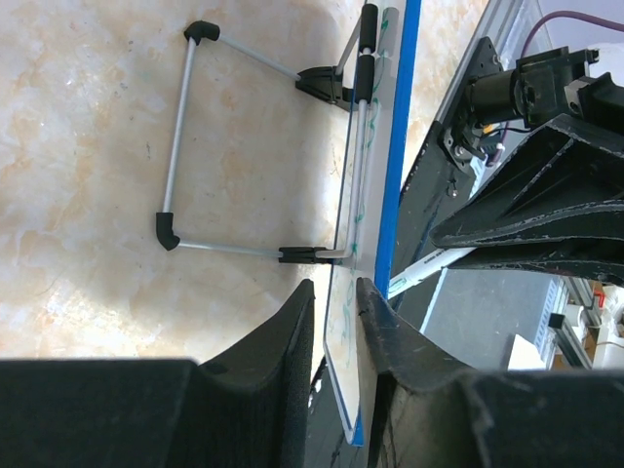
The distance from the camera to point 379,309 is 11.4 centimetres.
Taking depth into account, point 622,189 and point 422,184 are 32.4 centimetres apart.
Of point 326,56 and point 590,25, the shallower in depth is point 326,56.
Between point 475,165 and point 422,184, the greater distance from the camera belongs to point 475,165.
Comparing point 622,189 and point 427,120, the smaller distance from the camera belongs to point 622,189.
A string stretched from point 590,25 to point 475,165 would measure 39.6 centimetres.
